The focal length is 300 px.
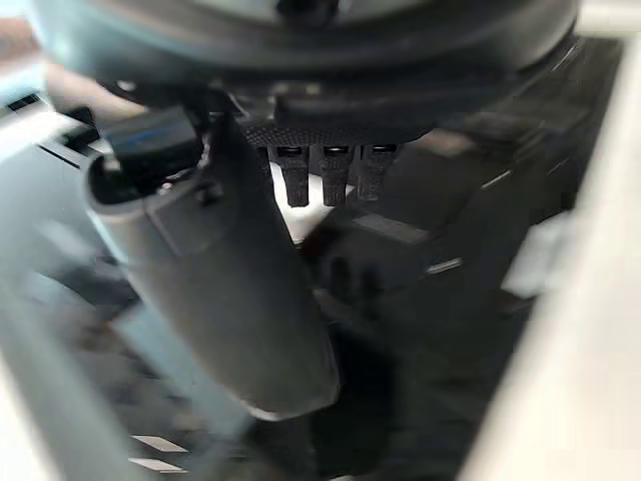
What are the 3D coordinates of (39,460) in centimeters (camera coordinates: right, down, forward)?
(-13.7, 10.4, 13.9)

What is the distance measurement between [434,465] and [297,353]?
101 mm

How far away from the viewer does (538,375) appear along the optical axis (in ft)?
0.444

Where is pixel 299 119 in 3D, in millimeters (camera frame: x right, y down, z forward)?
(-5, -23, 55)

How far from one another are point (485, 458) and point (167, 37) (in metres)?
0.163

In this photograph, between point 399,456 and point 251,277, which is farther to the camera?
point 399,456

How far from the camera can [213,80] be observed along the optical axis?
0.045 metres

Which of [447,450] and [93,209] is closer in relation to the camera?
[93,209]

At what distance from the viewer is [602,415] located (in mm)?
116

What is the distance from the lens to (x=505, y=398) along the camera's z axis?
0.133 m

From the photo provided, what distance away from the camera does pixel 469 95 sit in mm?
48

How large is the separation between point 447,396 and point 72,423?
185mm

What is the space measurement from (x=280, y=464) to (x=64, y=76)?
143mm

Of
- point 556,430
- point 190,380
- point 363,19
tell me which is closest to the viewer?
point 363,19

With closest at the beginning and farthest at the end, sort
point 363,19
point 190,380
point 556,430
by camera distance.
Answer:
1. point 363,19
2. point 556,430
3. point 190,380

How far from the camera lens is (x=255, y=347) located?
0.191ft

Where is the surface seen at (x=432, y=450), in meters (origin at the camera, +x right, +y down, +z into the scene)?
(0.044, 0.086, 0.125)

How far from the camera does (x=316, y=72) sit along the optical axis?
1.75 inches

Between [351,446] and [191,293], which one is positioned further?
[351,446]

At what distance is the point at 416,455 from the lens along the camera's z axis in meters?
0.124

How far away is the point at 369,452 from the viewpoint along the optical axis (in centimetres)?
12.6

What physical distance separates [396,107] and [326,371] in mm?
60

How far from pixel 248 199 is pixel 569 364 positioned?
160 millimetres
